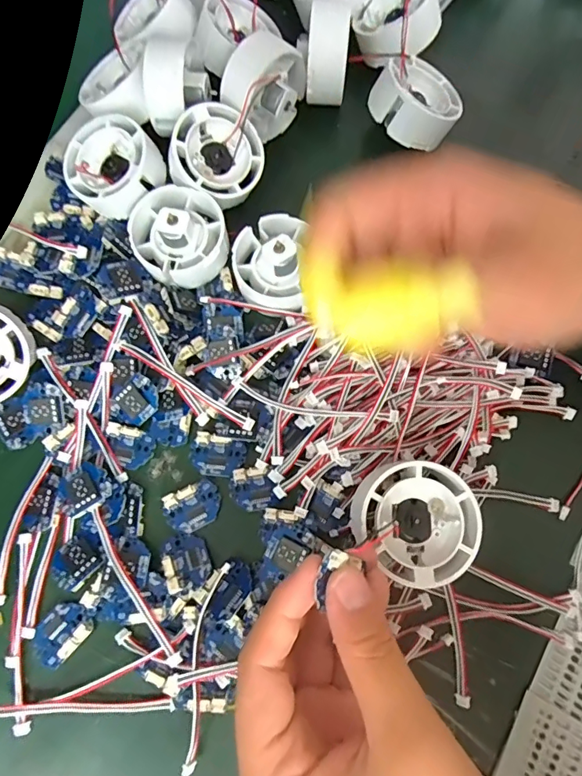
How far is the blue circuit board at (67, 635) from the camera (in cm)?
22.6
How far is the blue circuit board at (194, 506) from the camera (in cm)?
24.0
